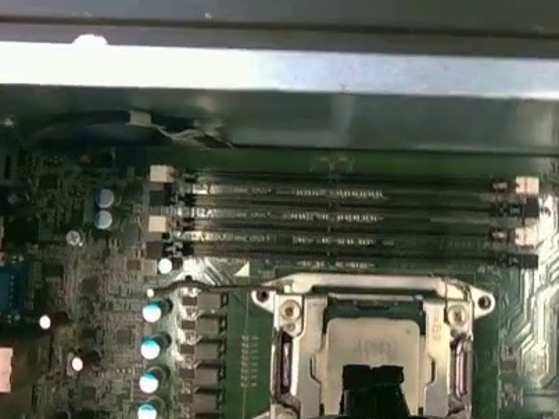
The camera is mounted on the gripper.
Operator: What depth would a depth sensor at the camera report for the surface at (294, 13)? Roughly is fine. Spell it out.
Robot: Nine centimetres
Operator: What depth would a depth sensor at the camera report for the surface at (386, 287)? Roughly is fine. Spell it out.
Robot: Twenty-three centimetres
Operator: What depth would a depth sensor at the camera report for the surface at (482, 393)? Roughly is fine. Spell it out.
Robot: Twenty-three centimetres
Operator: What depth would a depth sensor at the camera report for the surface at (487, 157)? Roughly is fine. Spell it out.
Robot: Twenty-two centimetres
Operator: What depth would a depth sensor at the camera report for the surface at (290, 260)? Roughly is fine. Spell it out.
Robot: Twenty-four centimetres
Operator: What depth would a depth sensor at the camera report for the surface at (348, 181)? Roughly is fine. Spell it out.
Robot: Twenty-three centimetres
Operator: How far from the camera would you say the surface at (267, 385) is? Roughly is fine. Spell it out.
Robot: Twenty-four centimetres
